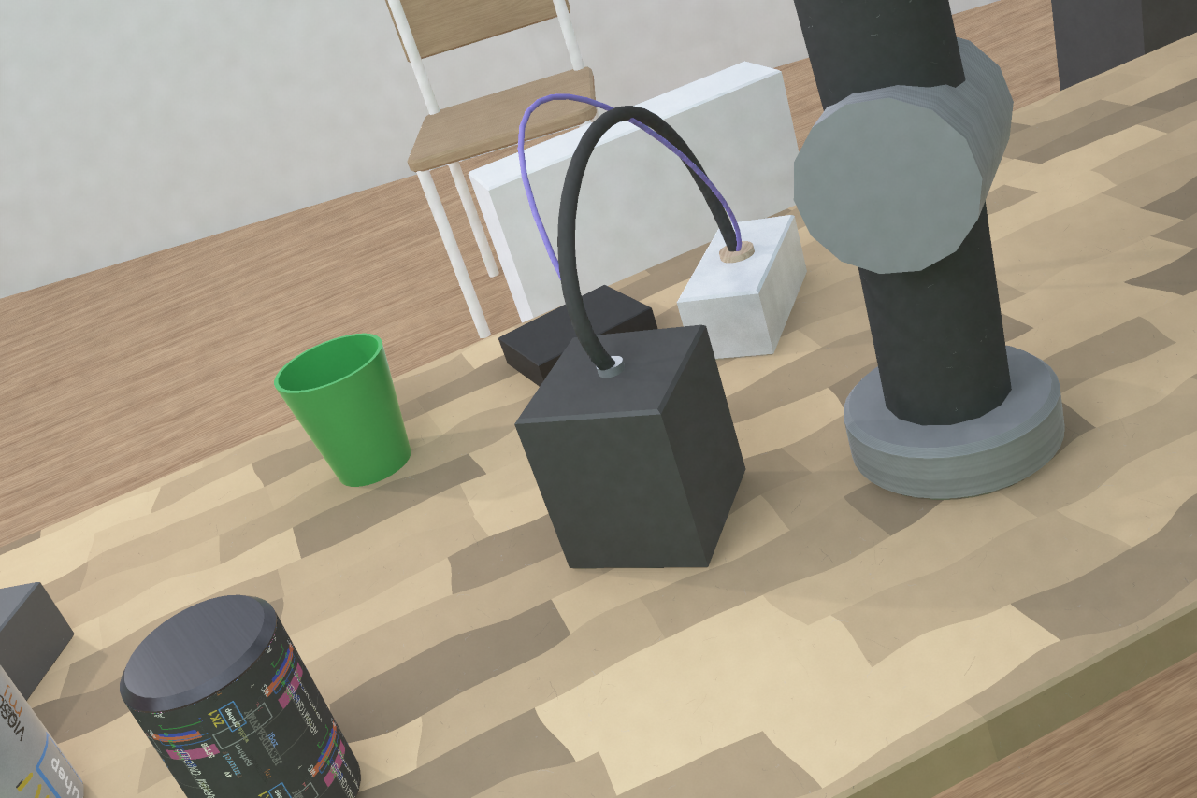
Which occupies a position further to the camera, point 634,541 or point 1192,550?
point 634,541

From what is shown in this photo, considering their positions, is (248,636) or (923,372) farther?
(923,372)

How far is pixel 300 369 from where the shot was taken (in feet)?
2.781

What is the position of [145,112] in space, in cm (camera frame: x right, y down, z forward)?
(-160.1, -101.3, 411.0)

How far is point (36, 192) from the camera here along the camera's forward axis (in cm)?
424.0

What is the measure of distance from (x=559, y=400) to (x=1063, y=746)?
0.976m

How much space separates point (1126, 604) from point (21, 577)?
0.755 metres

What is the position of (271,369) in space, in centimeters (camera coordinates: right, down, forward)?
(-84.9, -7.7, 302.1)

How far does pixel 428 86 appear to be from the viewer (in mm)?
2887

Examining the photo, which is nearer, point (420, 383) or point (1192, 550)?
point (1192, 550)

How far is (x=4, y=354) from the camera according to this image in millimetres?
3809

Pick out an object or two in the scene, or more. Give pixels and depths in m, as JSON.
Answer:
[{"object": "cup", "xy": [348, 407], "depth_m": 0.800}]

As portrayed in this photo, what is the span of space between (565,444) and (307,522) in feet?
0.899

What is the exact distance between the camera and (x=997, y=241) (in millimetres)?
881

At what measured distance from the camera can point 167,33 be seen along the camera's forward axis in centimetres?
398.1

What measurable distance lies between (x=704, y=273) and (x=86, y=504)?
2.204m

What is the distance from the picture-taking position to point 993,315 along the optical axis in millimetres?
615

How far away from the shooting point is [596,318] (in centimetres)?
91.0
